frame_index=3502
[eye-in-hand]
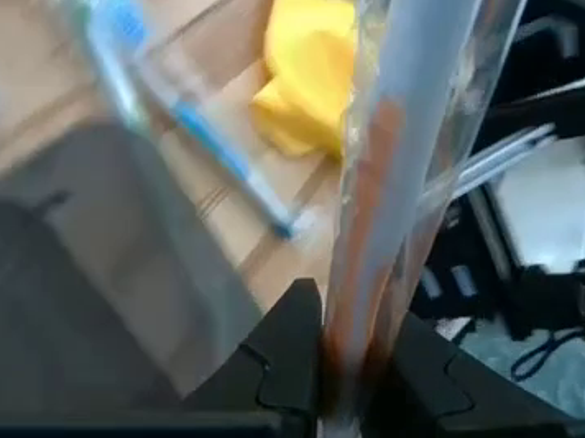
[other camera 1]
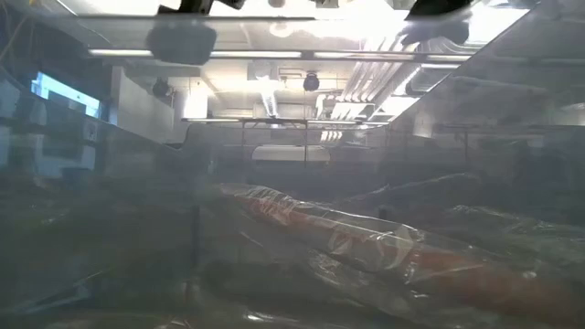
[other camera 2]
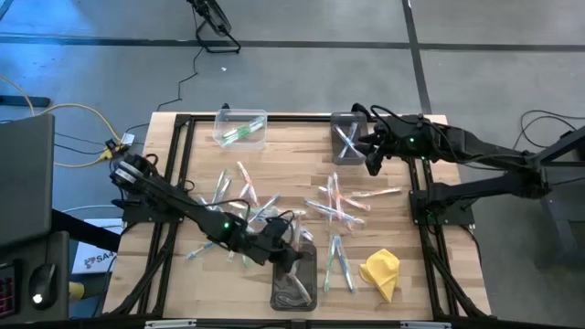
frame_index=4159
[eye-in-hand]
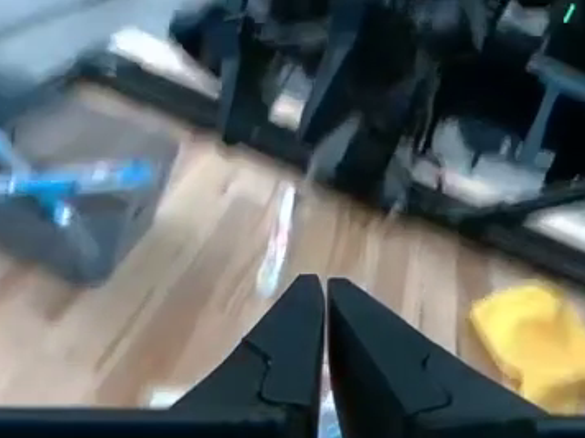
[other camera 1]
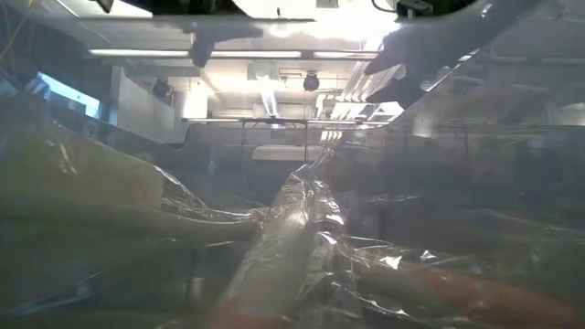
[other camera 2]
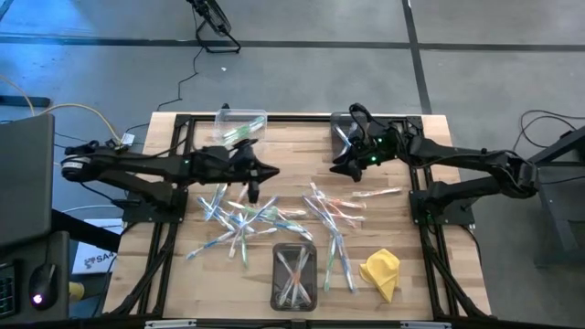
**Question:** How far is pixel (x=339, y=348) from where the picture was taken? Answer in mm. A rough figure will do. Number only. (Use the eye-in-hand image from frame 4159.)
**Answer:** 90

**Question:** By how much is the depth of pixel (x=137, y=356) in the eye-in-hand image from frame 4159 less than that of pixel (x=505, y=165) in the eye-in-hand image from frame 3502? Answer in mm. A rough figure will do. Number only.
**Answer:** 110

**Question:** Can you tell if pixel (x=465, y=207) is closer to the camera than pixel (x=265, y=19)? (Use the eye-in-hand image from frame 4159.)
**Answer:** no

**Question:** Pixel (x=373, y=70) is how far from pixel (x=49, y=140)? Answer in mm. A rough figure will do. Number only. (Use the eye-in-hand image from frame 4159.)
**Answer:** 374

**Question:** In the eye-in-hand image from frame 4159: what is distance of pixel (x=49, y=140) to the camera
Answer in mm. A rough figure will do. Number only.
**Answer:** 524

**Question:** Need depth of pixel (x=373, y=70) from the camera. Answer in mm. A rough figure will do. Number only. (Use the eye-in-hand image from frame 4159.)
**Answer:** 282

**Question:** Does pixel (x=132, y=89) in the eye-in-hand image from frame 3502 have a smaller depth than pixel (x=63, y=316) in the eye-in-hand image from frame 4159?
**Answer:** yes

